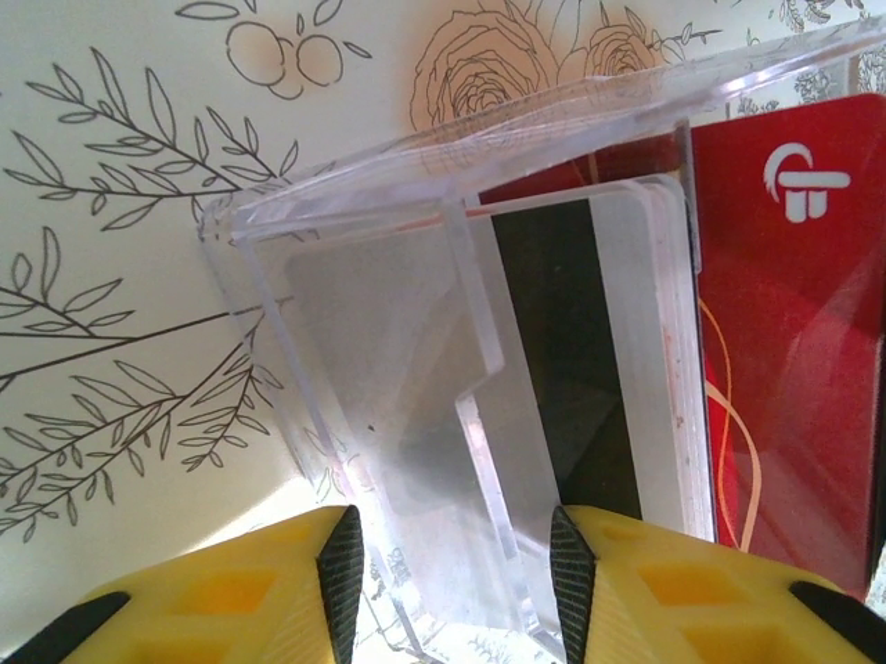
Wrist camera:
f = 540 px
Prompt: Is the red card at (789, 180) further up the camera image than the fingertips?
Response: Yes.

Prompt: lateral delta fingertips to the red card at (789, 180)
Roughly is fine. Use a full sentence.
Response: The horizontal offset in the image from the tool tip to the red card at (789, 180) is 4 centimetres right.

